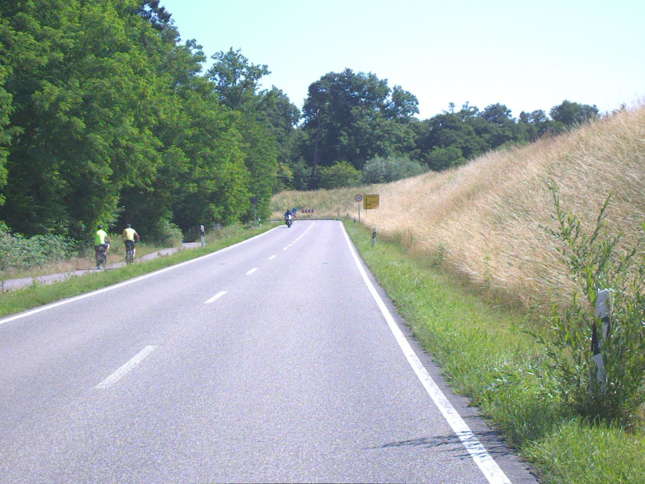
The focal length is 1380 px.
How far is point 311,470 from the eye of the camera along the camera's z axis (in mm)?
8373

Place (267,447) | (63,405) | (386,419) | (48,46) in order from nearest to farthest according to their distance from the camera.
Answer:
(267,447) → (386,419) → (63,405) → (48,46)

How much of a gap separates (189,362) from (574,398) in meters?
6.02

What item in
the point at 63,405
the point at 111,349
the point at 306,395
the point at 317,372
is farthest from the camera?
the point at 111,349

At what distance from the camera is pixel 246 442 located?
939 cm

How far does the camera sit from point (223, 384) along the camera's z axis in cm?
1259

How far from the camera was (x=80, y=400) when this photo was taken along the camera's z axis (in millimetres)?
11424

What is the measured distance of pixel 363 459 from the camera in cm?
874

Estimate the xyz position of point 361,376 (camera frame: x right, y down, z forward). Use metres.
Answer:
(0.38, 1.29, 13.38)

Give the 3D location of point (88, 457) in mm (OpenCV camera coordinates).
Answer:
(-1489, 1361, 8785)

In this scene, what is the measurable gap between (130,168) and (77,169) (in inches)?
92.8

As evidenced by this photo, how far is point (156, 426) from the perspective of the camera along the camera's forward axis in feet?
33.1

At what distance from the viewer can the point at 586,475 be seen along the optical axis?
741 cm

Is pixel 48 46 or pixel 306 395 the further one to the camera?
pixel 48 46

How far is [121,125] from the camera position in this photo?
178ft

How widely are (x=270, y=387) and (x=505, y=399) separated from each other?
96.0 inches

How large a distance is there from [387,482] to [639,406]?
6.81 feet

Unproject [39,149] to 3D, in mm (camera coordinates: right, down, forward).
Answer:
(-10877, -3523, 52970)

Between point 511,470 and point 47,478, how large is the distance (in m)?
2.77

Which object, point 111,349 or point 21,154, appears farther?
point 21,154

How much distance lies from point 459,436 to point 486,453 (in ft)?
2.54

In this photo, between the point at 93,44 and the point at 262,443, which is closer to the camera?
the point at 262,443

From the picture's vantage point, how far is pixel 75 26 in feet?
172
